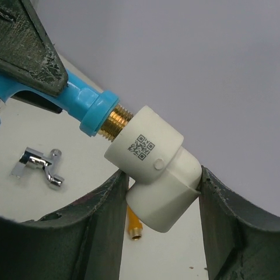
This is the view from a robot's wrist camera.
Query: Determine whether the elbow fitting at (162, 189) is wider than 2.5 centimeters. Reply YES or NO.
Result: YES.
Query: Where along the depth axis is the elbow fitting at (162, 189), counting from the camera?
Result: 12.1 centimeters.
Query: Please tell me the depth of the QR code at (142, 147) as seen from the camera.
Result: 11.5 centimeters.
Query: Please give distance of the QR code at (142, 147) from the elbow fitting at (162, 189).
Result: 2.5 centimeters.
